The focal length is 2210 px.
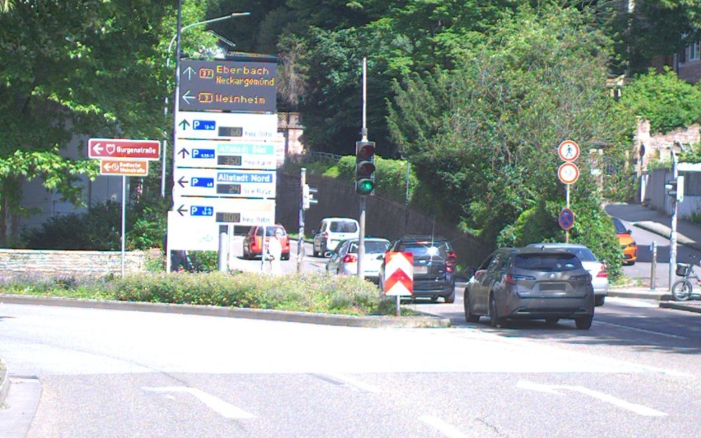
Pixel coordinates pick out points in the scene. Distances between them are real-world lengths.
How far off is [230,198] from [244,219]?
560mm

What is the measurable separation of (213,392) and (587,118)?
50790 millimetres

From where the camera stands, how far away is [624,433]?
16985 mm

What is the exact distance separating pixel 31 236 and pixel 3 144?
3.68 meters

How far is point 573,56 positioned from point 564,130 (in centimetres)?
843

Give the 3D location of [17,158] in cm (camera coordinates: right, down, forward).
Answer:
(-971, -176, 6445)

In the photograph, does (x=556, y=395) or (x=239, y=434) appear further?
(x=556, y=395)

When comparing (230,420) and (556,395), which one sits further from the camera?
(556,395)

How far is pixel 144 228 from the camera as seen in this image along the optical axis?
6806 cm

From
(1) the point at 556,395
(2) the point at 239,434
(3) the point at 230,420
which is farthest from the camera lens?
(1) the point at 556,395

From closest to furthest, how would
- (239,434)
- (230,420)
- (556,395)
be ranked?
(239,434), (230,420), (556,395)

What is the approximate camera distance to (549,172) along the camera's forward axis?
71179 mm

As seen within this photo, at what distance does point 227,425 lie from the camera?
17.4 meters

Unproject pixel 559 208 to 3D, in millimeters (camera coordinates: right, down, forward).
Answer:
(6021, -309, 63448)

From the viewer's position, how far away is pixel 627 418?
1836 centimetres

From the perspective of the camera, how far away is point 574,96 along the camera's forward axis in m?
63.6

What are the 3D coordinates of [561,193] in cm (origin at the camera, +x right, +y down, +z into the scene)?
(603, -72, 6310)

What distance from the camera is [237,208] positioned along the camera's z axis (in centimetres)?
4638

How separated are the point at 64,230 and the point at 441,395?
49580 millimetres

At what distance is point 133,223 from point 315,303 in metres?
27.2

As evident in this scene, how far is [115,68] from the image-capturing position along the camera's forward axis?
65.0 metres

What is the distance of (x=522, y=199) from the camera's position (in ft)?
230
